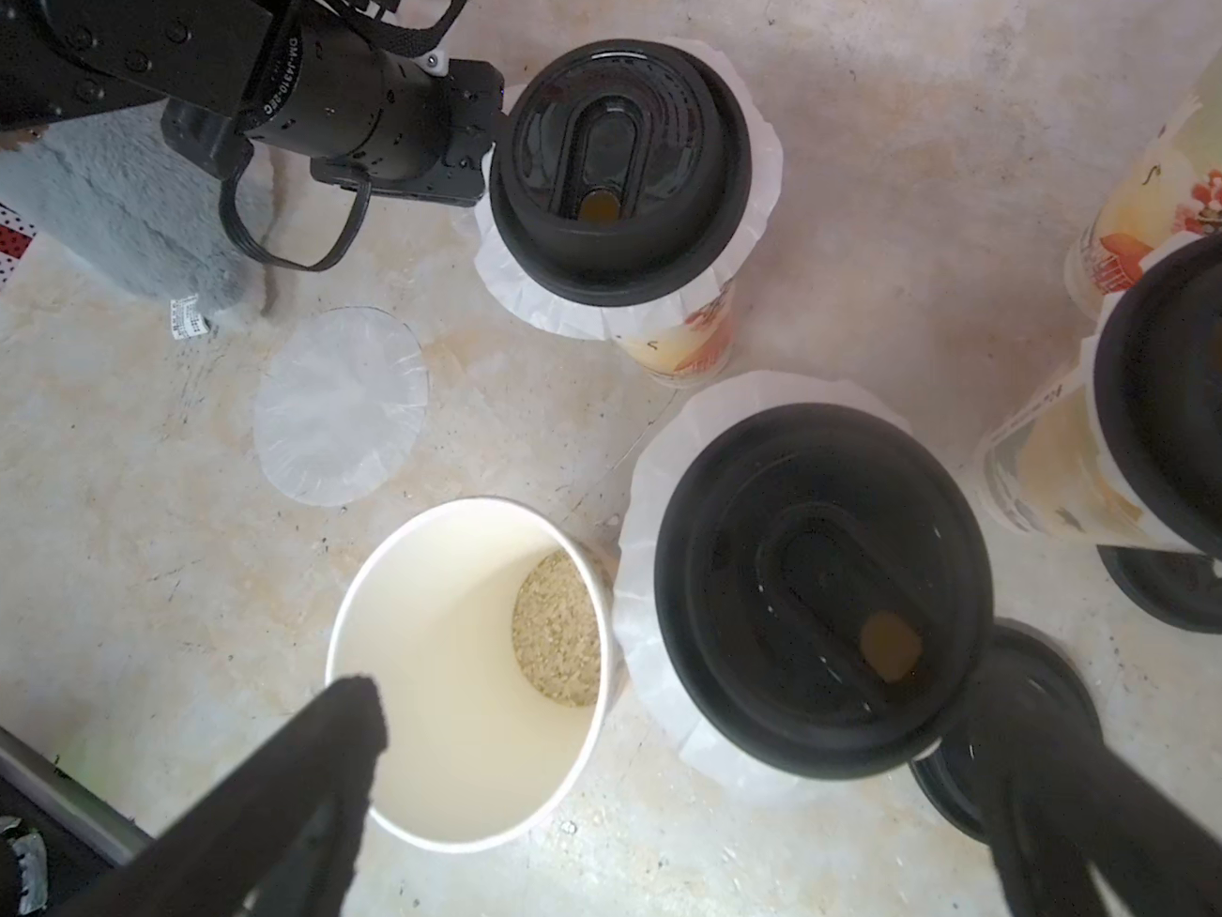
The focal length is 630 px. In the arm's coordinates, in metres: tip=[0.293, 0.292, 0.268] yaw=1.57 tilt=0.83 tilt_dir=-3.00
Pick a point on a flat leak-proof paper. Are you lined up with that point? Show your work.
Flat leak-proof paper: at (340, 403)
Going straight down, the gripper lands at: (711, 686)
Error right in the image ≈ -0.250 m
Error up in the image ≈ 0.133 m
Image right, in the arm's axes = (cos(yaw), sin(yaw)) = (cos(1.57), sin(1.57)) = (0.001, 1.000)
Image up, in the arm's axes = (-sin(yaw), cos(yaw)) = (-1.000, 0.001)
Move = error right × image right + error up × image up = -0.250 × (0.001, 1.000) + 0.133 × (-1.000, 0.001) = (-0.133, -0.250) m
Target = tip + move = (0.293, 0.292) + (-0.133, -0.250) = (0.160, 0.042) m
Length of the move = √((-0.133)² + (-0.250)²) = 0.283 m
Lined up (within 0.02 m)? 0.283 ≥ 0.02, so no
